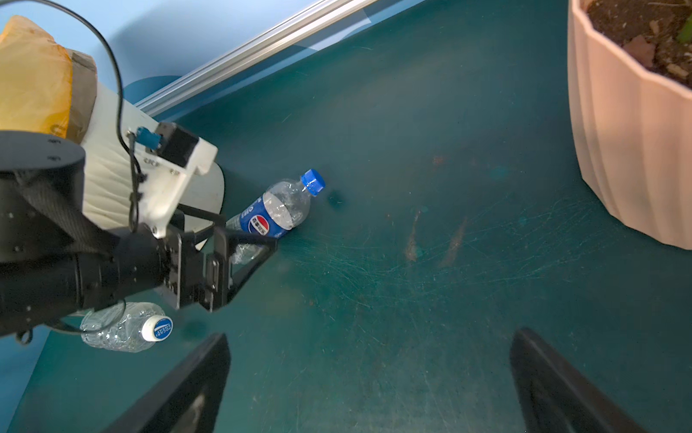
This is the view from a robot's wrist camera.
What's the distance from my viewpoint to the point at 380,328? Report lengths in mm.
Approximately 310 millimeters.
If I'm looking through this camera, how far away is the point at 595,431? Report lengths in mm.
Approximately 65 millimeters.
Give me the range from the camera to the point at 644,79. Report lengths in mm.
Approximately 109 millimeters.
The point at 532,220 is how far from the camera? Report lengths in mm.
Approximately 270 millimeters.
Is the point at 58,268 or the point at 368,62 the nearer one?
The point at 58,268.
Could you estimate how far the point at 339,100 is from the camera? Report lengths in mm.
Approximately 458 millimeters.
Distance, the point at 380,328 to the point at 339,100? Report lengths in mm.
Approximately 322 millimeters.
